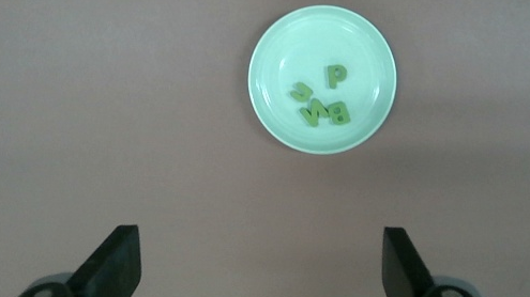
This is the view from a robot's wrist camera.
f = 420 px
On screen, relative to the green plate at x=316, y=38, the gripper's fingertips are lower.
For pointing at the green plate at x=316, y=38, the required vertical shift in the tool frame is up.
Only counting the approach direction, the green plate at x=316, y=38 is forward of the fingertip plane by 42.2 cm.
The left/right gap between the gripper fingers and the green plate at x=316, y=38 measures 5.0 cm to the right.
